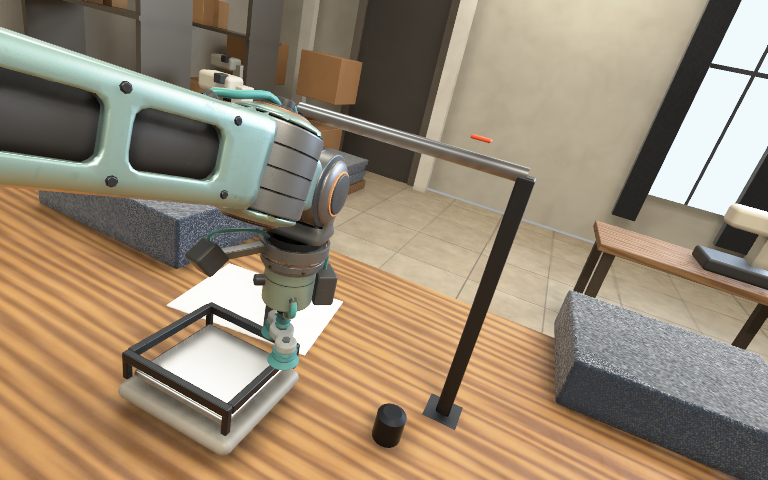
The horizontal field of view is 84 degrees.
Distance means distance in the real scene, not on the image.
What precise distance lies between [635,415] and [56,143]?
1.110 meters

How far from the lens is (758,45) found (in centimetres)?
384.8

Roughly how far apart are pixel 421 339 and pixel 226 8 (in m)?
3.826

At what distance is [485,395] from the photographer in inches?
38.46

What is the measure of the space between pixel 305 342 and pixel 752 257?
279.2 cm

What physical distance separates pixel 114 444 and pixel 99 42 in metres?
4.198

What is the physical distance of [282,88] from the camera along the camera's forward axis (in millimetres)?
5925

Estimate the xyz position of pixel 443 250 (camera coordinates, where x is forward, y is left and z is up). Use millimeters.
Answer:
(3746, -521, -92)

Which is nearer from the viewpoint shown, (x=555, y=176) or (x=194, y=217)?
(x=194, y=217)

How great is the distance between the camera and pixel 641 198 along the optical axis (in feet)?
14.647

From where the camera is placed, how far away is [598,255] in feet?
9.835

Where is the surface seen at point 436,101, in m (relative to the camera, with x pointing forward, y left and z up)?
(4.910, -0.603, 1.591)

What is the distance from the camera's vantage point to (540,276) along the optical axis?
12.094ft

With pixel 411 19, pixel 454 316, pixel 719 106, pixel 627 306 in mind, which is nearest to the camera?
pixel 454 316

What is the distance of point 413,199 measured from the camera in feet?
16.191

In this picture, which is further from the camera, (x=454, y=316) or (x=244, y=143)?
(x=454, y=316)

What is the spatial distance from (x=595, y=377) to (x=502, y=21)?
4666mm

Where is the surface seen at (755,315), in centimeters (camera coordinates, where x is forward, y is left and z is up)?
(274.8, -238.8, -48.5)

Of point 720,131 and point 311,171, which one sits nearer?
point 311,171

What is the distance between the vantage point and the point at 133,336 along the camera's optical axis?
906 mm

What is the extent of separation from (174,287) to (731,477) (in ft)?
4.412

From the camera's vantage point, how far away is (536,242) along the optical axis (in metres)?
4.488

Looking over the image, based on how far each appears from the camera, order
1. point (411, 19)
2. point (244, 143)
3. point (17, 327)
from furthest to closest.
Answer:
point (411, 19) → point (17, 327) → point (244, 143)
